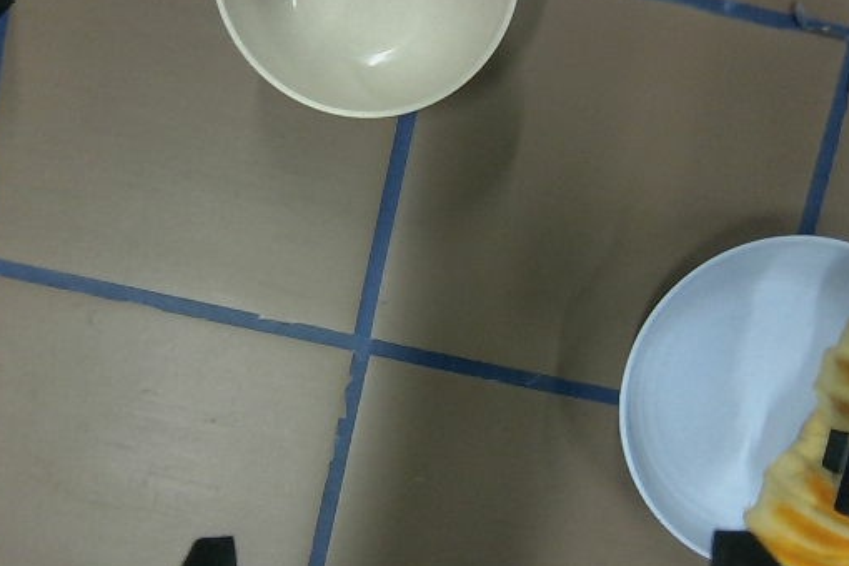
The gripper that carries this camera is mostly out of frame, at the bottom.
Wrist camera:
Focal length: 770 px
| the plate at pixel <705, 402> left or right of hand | Right |
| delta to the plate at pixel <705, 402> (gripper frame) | 16.2 cm to the right; 5.4 cm down; 29.9 cm forward |
